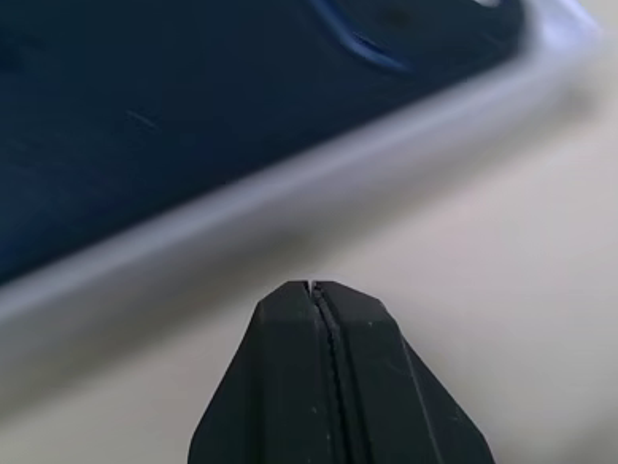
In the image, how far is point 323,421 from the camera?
0.062 meters

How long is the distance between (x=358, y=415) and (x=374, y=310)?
0.79 inches

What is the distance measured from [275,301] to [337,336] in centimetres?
1.4

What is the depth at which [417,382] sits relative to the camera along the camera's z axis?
2.68 inches

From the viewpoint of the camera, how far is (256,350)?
0.073 m

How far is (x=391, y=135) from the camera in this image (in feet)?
0.450

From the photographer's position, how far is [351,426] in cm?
6.2

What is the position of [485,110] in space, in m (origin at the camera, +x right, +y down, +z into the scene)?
(0.038, -0.026, 0.139)

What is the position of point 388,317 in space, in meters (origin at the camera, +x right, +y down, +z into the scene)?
(0.010, 0.011, 0.078)

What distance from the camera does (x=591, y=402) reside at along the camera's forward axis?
0.390 feet

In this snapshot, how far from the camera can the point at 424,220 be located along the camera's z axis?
128mm

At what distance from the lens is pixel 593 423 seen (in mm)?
117

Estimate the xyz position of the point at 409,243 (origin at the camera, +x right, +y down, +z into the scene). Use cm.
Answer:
(1.9, 0.2, 12.5)

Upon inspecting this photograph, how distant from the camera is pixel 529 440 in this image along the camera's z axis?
113mm
